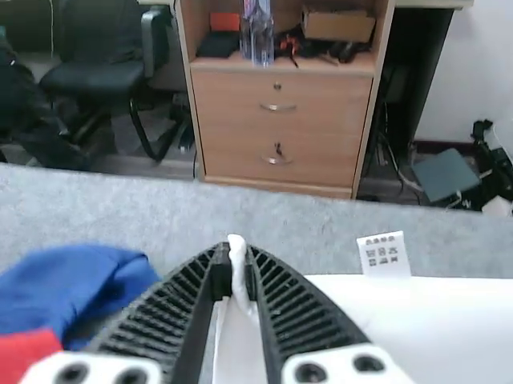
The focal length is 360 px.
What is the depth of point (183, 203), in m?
0.40
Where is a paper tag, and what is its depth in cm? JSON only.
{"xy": [384, 250], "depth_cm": 15.0}
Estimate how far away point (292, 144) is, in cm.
118.3
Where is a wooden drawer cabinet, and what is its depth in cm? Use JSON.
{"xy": [276, 120], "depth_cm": 114.5}
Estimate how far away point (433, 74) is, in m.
1.35
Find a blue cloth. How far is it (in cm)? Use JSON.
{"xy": [72, 280], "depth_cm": 28.9}
